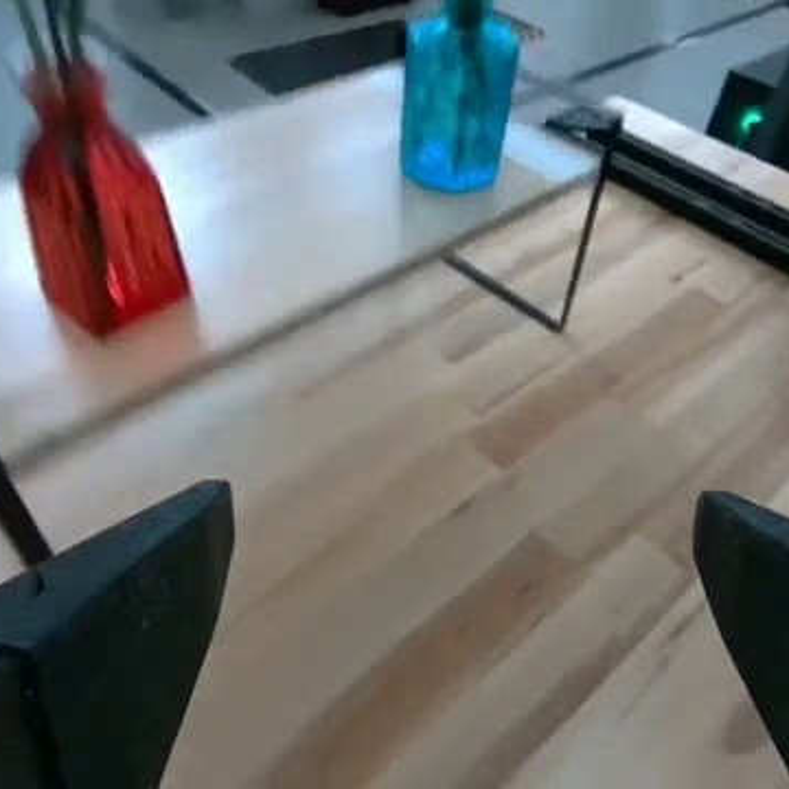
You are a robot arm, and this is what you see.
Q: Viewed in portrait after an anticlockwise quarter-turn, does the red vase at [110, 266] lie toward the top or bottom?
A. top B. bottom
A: B.
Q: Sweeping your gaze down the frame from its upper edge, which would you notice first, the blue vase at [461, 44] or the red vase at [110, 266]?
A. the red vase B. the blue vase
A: B.
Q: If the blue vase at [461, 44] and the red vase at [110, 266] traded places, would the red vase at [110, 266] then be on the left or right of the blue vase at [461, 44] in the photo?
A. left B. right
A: B.
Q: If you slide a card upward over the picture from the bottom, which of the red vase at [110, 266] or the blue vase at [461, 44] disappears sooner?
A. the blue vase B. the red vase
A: B.
